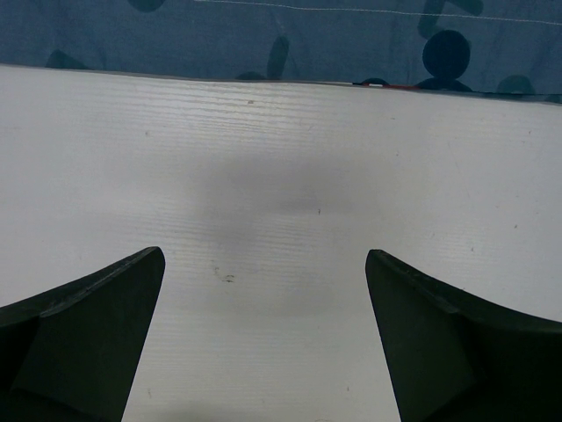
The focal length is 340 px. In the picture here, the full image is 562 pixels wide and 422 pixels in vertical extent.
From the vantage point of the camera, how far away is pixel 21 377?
68 millimetres

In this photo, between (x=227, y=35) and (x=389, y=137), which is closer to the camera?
(x=227, y=35)

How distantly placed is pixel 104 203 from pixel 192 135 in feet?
0.259

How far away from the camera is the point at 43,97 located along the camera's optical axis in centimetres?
22.3

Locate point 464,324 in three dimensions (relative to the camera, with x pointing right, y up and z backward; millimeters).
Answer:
(40, -23, -72)

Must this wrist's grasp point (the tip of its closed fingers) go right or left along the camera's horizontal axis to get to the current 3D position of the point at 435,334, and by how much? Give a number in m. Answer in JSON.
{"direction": "right", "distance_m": 0.045}

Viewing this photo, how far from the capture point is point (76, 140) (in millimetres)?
230

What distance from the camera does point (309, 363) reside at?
0.923 ft

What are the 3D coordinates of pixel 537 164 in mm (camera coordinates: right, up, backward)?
(202, 40, -263)

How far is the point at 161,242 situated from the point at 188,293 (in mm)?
44

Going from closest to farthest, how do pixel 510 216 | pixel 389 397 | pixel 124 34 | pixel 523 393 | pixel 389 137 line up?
pixel 523 393, pixel 124 34, pixel 389 137, pixel 510 216, pixel 389 397

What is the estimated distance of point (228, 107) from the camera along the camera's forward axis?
23.4 centimetres

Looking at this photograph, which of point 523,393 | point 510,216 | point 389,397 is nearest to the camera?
point 523,393

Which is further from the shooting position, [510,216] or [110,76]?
[510,216]

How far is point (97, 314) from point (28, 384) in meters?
0.027

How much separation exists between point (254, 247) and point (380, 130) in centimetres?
12.5

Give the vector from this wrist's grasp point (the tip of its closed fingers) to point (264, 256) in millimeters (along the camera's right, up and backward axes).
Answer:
(-4, -13, -109)

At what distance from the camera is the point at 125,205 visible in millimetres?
242

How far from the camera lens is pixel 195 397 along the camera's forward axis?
0.279 metres

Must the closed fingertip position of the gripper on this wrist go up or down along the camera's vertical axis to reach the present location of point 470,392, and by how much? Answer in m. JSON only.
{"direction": "down", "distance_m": 0.020}

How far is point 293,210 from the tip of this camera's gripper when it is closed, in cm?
10.7

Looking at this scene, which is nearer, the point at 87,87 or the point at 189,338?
the point at 87,87

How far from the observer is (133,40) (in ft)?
0.718

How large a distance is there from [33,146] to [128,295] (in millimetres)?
177

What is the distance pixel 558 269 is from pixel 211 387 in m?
0.304

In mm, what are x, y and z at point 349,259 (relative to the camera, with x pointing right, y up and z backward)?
(55, -33, -265)

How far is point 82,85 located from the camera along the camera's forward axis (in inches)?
8.80
